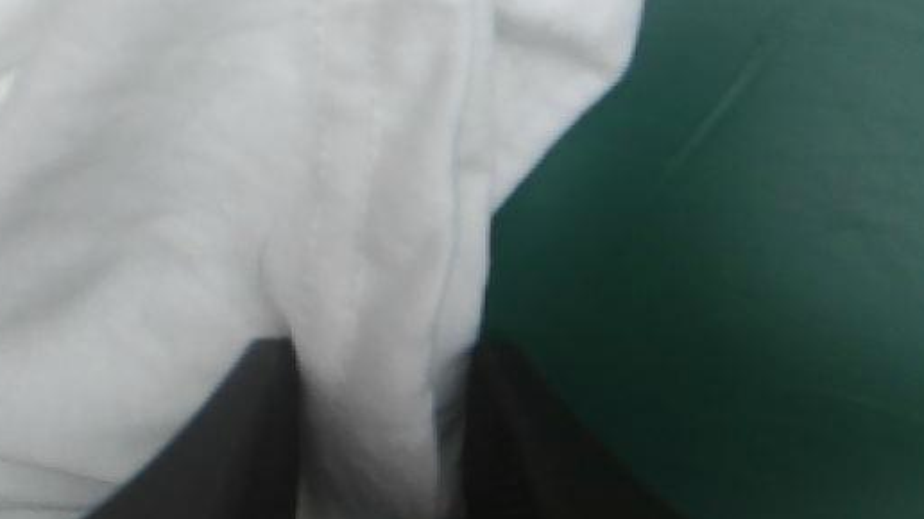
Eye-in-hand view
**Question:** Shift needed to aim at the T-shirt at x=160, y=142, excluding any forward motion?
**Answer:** 3.1 centimetres to the left; 3.3 centimetres up

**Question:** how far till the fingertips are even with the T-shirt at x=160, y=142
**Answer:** 1.5 centimetres

